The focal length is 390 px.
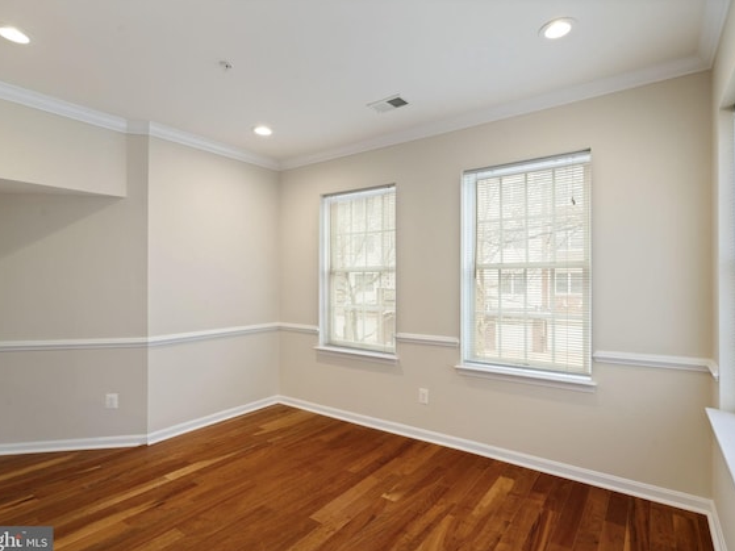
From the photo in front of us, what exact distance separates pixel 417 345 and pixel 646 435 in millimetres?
1711

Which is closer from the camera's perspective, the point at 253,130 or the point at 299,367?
the point at 253,130

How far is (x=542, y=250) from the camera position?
2.84 metres

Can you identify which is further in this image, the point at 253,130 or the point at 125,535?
the point at 253,130

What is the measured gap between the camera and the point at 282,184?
4500 mm

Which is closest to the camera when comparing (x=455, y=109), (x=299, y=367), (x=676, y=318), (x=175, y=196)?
(x=676, y=318)

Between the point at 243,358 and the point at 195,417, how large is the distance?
702 millimetres

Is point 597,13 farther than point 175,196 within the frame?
No

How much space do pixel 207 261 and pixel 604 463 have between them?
3646mm

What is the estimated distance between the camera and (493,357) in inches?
122

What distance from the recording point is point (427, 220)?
3351 millimetres

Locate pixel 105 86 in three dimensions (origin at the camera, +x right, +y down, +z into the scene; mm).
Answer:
(-1785, -1296, 2750)

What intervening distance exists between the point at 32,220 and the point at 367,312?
2.89 metres

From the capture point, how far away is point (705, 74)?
222 cm

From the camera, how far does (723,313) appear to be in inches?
76.7

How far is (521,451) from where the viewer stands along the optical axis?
2.86m

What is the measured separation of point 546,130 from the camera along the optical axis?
277cm

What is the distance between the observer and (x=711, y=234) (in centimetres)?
218

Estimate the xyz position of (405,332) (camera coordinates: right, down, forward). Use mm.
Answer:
(346, 506, 3487)

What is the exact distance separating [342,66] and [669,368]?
2.73 metres

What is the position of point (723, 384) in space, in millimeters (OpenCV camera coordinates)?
(1844, 565, 1949)

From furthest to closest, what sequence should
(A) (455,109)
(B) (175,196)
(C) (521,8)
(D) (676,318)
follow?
(B) (175,196)
(A) (455,109)
(D) (676,318)
(C) (521,8)

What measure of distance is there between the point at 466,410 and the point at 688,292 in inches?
68.0
